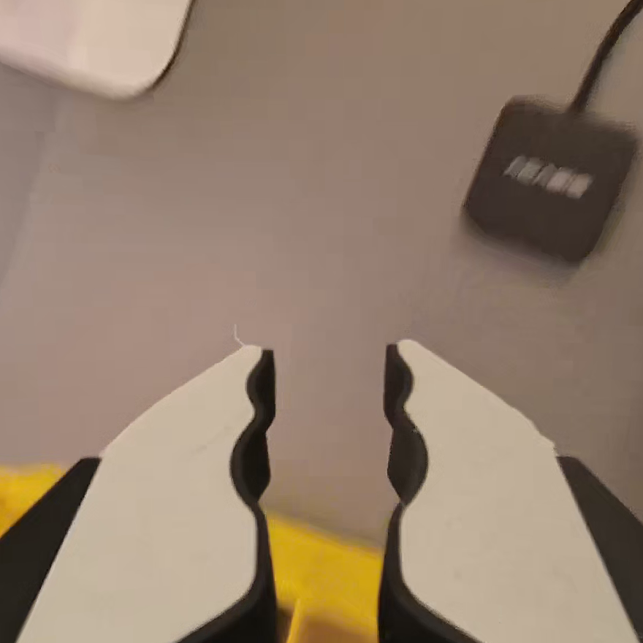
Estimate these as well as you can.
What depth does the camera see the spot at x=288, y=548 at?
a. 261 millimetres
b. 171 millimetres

a

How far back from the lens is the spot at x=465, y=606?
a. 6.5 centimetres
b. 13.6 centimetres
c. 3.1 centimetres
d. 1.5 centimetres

a

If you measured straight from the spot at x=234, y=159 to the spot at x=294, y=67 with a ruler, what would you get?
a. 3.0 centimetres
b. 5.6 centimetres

b

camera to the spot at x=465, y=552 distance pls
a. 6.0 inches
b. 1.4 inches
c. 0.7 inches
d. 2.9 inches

d

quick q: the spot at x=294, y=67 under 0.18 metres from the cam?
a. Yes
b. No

b

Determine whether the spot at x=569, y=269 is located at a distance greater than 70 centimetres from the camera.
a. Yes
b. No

b

